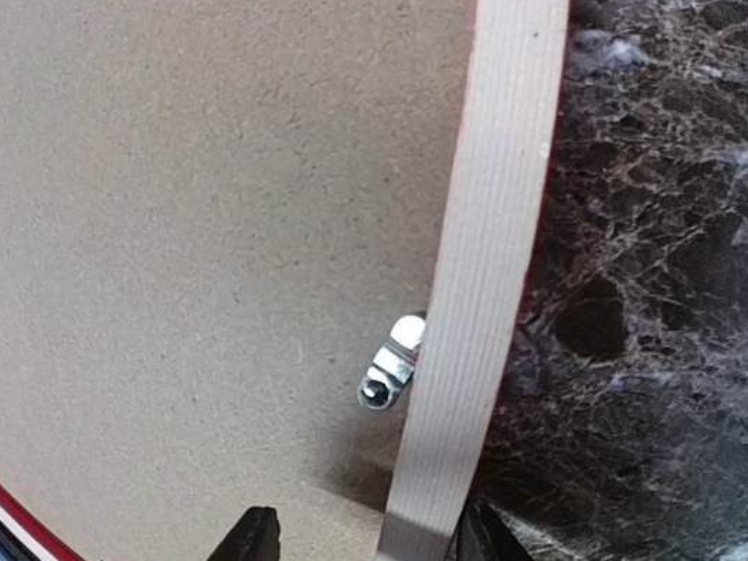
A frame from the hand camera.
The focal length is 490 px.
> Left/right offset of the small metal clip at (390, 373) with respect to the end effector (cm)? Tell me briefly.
Roughly 0.4 cm to the right.
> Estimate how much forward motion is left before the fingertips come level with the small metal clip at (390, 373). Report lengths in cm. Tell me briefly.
About 2.0 cm, forward only.
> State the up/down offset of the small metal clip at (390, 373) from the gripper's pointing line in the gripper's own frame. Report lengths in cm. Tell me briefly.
Looks like 2.7 cm up.
